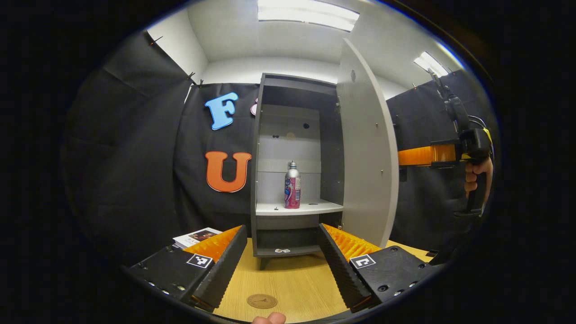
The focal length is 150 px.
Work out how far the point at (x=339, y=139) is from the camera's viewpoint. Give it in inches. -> 22.3
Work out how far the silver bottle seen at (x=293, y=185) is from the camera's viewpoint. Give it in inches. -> 19.9
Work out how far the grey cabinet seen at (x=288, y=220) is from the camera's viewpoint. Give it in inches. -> 27.6
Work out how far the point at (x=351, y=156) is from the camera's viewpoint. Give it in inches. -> 18.8
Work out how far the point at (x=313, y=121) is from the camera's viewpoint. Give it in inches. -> 31.0
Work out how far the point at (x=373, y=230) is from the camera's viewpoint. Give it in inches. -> 12.4
